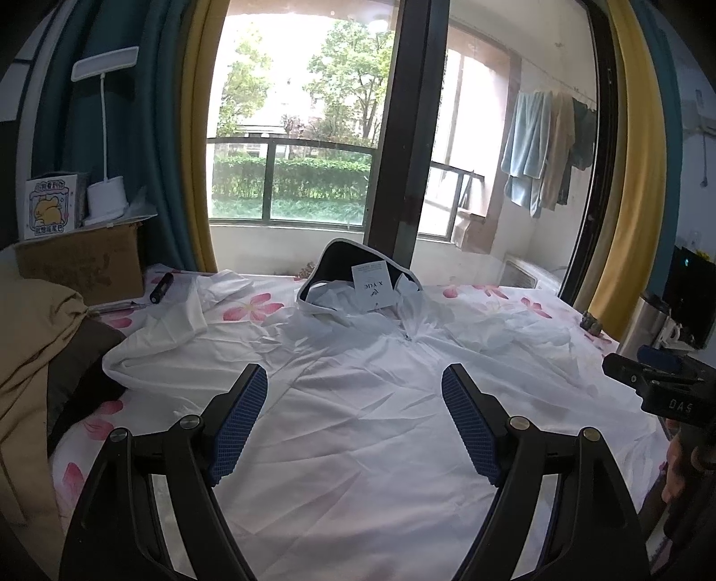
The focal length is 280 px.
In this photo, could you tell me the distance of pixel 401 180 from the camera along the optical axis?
54.6cm

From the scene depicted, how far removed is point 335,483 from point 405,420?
105mm

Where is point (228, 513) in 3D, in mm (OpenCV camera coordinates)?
(-95, 167, 142)

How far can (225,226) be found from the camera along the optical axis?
172.4cm

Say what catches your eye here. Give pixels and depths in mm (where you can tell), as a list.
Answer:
- cardboard box [85, 264]
- paper tag [370, 287]: 475 mm

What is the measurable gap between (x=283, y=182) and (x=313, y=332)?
1632 mm

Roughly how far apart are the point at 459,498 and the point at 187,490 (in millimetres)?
230

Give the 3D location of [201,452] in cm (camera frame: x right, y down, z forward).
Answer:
(-4.5, 4.6, 6.1)

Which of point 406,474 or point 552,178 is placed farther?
point 552,178

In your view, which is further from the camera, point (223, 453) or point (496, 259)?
point (496, 259)

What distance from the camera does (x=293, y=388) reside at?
28.1cm

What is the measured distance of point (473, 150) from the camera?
1.945m

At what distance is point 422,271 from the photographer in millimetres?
2158

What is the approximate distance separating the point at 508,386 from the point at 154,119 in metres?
0.675

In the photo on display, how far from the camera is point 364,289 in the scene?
47.4cm

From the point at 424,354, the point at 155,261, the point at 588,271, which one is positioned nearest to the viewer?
the point at 424,354

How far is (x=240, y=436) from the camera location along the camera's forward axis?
79 mm

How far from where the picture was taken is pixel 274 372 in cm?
29.8
